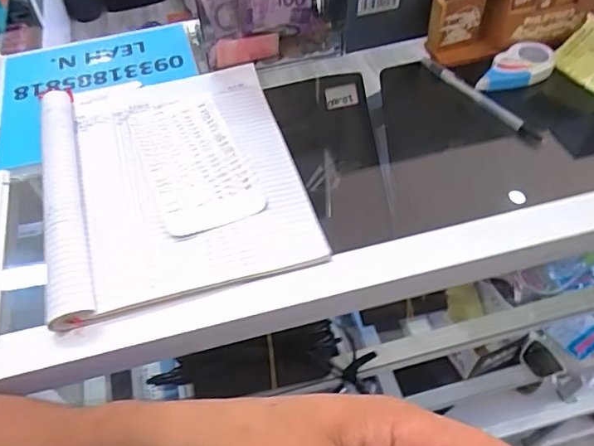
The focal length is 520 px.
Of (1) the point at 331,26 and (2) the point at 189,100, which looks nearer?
(2) the point at 189,100

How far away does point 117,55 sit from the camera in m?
0.575

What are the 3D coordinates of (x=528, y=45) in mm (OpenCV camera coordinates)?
(238, -185, 546)

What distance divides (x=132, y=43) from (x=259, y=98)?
6.97 inches

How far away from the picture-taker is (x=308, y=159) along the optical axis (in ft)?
2.051

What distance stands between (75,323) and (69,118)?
0.203 meters

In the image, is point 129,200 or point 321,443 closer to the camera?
point 321,443

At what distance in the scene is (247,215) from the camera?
432 mm

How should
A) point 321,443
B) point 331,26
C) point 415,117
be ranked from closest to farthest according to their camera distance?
point 321,443 → point 331,26 → point 415,117

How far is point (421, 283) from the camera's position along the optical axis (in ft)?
1.359

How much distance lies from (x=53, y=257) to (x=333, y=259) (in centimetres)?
21.6

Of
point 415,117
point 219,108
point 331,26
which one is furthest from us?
point 415,117

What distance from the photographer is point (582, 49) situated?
1.785ft

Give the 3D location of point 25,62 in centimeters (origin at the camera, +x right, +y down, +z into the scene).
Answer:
(-30.0, -17.8, 55.4)

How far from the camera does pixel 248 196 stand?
44.2 cm

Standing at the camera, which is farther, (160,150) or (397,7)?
(397,7)

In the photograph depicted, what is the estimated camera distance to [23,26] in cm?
167.0

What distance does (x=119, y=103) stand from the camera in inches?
19.93

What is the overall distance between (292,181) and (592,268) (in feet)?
2.342

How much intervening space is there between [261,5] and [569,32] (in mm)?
323

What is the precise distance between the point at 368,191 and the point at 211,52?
295 mm

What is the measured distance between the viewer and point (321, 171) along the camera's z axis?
2.034 feet

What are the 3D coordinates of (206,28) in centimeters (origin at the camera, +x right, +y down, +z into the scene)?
(-9.8, -21.0, 54.9)
